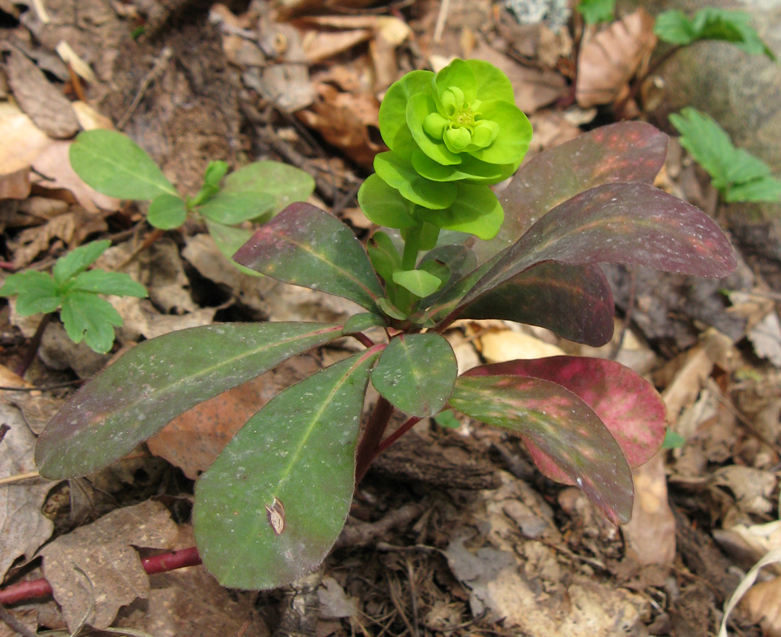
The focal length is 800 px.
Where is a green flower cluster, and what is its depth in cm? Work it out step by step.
Position in the image: (446, 151)
Opposite edges: (404, 236), (490, 64)
Apparent size = sqrt((490 - 404)**2 + (236 - 64)**2) = 192 px
Actual size ~ 4.1 cm
Depth = focal length * actual size / apparent size = 800 * 4.1 / 192 = 17.1 cm
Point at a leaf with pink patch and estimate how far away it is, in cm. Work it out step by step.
Position in the image: (602, 397)
Opposite edges: (475, 367), (665, 431)
Apparent size = sqrt((665 - 475)**2 + (431 - 367)**2) = 200 px
Actual size ~ 4.9 cm
Depth = focal length * actual size / apparent size = 800 * 4.9 / 200 = 19.6 cm
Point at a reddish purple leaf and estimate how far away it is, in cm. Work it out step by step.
Position in the image: (619, 235)
Opposite edges: (499, 255), (719, 230)
Apparent size = sqrt((719 - 499)**2 + (255 - 230)**2) = 221 px
Actual size ~ 4.4 cm
Depth = focal length * actual size / apparent size = 800 * 4.4 / 221 = 15.9 cm
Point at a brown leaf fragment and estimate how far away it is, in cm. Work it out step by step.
Position in the image: (105, 562)
Opposite edges: (60, 604), (165, 507)
Apparent size = sqrt((165 - 60)**2 + (604 - 507)**2) = 143 px
Actual size ~ 3.4 cm
Depth = focal length * actual size / apparent size = 800 * 3.4 / 143 = 19.0 cm
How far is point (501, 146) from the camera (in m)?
0.17
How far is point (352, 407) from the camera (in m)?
0.17
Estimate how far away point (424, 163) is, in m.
0.17
